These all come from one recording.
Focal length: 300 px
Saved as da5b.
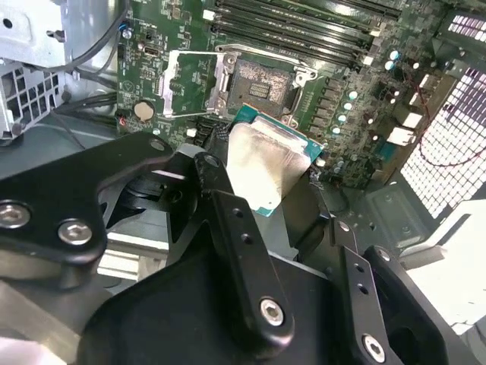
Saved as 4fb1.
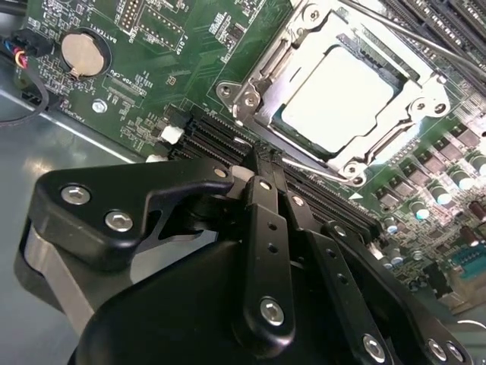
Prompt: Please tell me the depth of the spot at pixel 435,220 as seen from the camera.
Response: 19.4 cm

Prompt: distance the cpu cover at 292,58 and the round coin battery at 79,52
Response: 10.0 cm

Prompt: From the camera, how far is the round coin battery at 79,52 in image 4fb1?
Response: 14.1 cm

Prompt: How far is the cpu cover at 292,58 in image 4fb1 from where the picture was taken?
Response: 13.6 cm

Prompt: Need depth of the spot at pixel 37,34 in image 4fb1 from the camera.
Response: 14.2 cm

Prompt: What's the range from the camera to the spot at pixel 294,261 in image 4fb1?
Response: 9.9 cm

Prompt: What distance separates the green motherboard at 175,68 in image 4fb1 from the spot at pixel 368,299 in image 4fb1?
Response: 13.0 cm

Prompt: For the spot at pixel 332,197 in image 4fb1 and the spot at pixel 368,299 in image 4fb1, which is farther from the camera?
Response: The spot at pixel 332,197 in image 4fb1

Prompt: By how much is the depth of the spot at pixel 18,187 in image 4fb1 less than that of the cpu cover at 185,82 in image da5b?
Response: 15.0 cm

